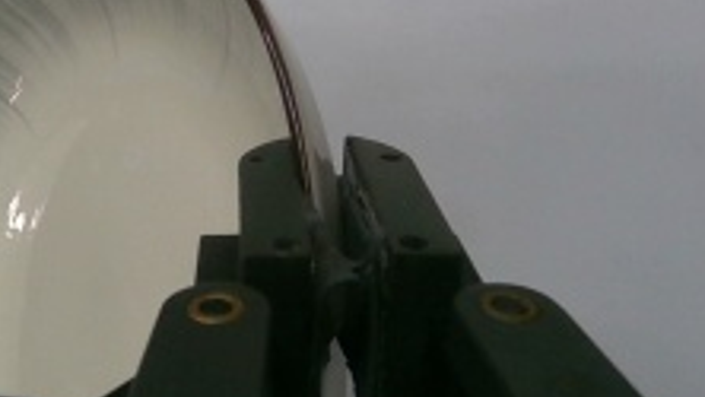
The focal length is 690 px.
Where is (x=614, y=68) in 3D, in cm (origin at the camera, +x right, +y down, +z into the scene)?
(8.9, -4.5, 24.7)

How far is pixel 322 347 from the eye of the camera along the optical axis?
0.080m

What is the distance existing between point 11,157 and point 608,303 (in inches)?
7.16

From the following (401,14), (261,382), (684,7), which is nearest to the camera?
(261,382)

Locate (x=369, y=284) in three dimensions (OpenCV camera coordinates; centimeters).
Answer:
(0.2, 1.0, 8.1)

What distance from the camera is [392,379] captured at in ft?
0.260

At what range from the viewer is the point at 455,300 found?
0.242 feet

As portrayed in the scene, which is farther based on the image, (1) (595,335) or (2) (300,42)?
(2) (300,42)

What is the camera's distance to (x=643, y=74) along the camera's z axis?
0.794 feet

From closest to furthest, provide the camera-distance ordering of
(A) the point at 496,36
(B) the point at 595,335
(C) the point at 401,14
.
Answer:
(B) the point at 595,335 → (A) the point at 496,36 → (C) the point at 401,14

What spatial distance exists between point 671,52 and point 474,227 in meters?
0.089

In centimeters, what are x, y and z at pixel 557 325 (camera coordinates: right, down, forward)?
(1.9, 1.2, 7.0)

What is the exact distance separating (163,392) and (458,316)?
0.099 ft

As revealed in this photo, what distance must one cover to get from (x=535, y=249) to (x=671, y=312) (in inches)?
1.57

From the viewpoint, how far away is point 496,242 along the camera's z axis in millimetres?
227

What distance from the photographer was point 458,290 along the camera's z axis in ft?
0.253

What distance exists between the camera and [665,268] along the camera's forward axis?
0.210 meters

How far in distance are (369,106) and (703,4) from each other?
12.0 centimetres

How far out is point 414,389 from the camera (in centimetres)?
8.0

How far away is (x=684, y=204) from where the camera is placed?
0.711ft

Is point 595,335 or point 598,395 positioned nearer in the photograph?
point 598,395
